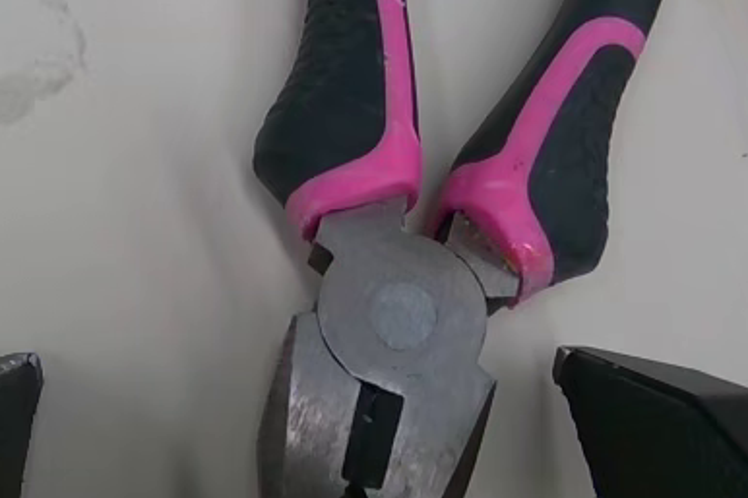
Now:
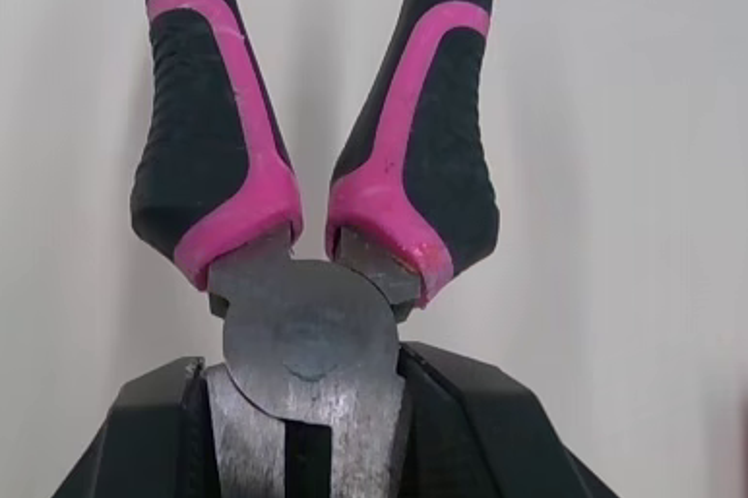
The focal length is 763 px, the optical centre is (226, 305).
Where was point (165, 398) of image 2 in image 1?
on the gripper
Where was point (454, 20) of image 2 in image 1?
moved
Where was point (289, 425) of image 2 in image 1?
moved
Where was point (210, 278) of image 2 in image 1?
on the gripper
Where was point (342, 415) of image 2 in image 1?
moved
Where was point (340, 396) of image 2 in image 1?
moved
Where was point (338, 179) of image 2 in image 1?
on the gripper
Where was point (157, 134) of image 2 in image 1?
on the gripper
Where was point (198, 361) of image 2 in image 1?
on the gripper
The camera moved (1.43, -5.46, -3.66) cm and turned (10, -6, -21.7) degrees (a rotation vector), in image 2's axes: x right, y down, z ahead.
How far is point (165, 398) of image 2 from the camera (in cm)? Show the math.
Match in image 1: it moves with the camera, so can't triangulate
Estimated depth: about 7.8 cm
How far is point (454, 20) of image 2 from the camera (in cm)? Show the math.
Match in image 1: it moved, so can't triangulate
Estimated depth: about 10.1 cm
